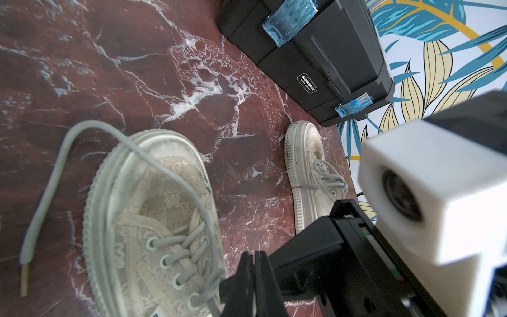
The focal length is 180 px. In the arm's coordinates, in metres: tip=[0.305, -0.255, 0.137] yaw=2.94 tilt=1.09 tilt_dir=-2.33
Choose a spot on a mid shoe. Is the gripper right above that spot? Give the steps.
Mid shoe: at (153, 208)
Spot straight below the gripper: (194, 251)
Error right in the picture ≈ -0.029 m
Error up in the picture ≈ 0.030 m
Picture right, in the arm's axes = (cos(yaw), sin(yaw)) = (cos(2.94), sin(2.94)) = (-0.980, 0.200)
Picture up, in the arm's axes = (-sin(yaw), cos(yaw)) = (-0.200, -0.980)
Move = error right × picture right + error up × picture up = -0.029 × (-0.980, 0.200) + 0.030 × (-0.200, -0.980) = (0.022, -0.035) m
Goal = tip + move = (0.305, -0.255) + (0.022, -0.035) = (0.327, -0.290) m
Distance to move = √(0.022² + (-0.035)²) = 0.041 m
Lined up (within 0.02 m)? 0.041 ≥ 0.02, so no
